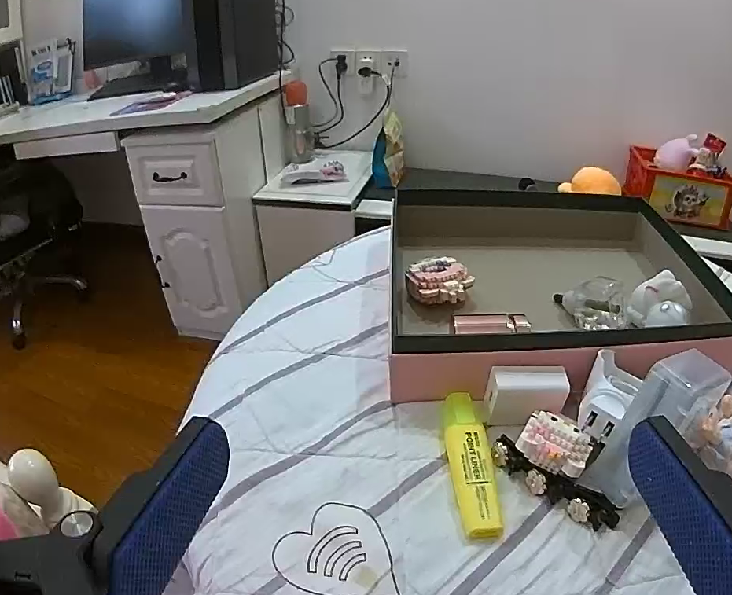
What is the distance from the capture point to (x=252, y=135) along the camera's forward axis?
50.41 inches

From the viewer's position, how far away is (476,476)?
258 millimetres

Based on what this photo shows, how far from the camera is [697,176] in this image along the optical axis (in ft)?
3.661

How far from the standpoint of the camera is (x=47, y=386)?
1.303 metres

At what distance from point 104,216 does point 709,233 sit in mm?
2403

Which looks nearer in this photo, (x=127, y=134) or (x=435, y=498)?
(x=435, y=498)

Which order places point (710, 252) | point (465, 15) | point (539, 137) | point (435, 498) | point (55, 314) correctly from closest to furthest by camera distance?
point (435, 498), point (710, 252), point (465, 15), point (539, 137), point (55, 314)

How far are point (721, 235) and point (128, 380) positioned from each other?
183.0cm

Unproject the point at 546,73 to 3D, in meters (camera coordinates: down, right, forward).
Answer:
(-0.679, 0.532, 1.277)

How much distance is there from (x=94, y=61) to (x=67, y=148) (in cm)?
49.5

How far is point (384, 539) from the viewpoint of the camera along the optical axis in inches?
9.41

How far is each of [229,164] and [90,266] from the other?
1129mm

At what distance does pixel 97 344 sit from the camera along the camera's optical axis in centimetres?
147.1

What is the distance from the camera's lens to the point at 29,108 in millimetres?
1607

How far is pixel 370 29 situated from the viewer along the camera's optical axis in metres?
1.337

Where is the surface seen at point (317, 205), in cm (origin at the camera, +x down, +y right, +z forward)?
(-24.7, -13.4, 129.2)

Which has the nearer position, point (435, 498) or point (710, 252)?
point (435, 498)

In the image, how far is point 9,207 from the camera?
136.8 centimetres

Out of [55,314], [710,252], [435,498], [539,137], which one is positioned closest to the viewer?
[435,498]

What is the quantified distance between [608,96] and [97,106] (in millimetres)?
1623

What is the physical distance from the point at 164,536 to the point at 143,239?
2190 millimetres

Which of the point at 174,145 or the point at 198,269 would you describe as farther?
the point at 198,269

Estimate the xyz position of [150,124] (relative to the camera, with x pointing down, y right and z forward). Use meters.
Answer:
(-0.430, -0.561, 1.096)
